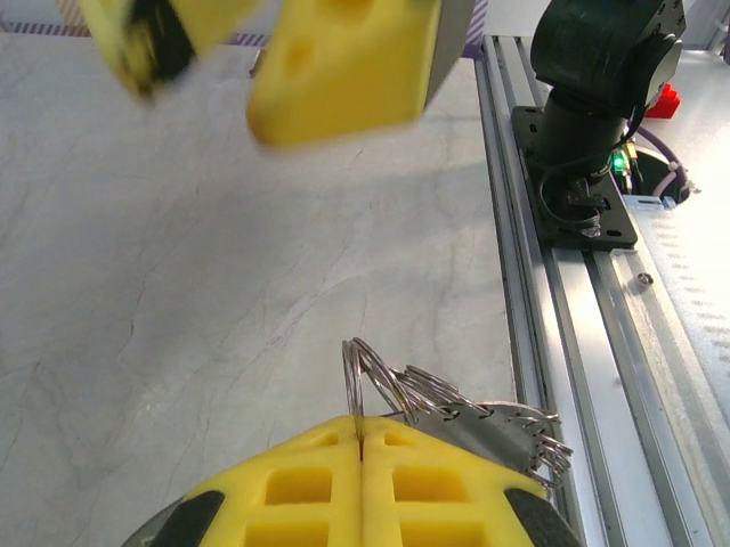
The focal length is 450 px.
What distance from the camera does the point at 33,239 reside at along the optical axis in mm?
333

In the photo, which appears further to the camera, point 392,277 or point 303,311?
point 392,277

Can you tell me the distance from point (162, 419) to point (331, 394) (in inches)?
3.61

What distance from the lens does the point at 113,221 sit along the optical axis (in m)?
0.35

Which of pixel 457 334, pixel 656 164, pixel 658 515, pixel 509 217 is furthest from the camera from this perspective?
pixel 656 164

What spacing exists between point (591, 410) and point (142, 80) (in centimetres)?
25.8

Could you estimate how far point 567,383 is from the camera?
0.26m

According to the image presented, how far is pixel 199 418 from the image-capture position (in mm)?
241

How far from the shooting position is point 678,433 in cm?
23.5

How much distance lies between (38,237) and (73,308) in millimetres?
88

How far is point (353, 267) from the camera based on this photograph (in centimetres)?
31.6

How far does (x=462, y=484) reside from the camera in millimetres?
68

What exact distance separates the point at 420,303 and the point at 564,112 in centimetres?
18.6

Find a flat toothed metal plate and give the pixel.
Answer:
(502, 431)

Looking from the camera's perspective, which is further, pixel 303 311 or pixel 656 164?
pixel 656 164

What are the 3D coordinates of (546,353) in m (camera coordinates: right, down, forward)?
(0.113, 0.047, 0.269)

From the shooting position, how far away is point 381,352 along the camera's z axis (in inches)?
10.63

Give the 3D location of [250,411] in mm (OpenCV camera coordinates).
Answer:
(-59, 75, 243)
